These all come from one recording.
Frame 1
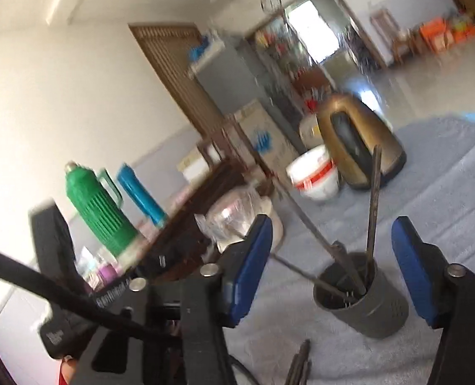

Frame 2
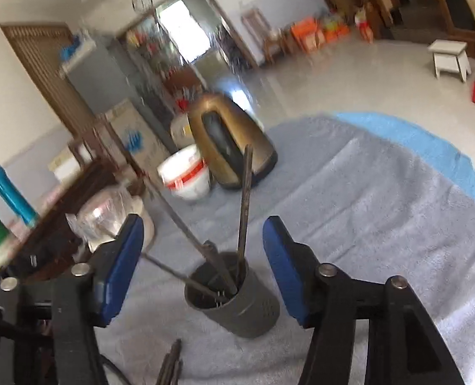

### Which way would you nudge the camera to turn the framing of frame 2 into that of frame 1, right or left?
left

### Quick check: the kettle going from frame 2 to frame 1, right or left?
right

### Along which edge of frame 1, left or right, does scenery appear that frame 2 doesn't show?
left

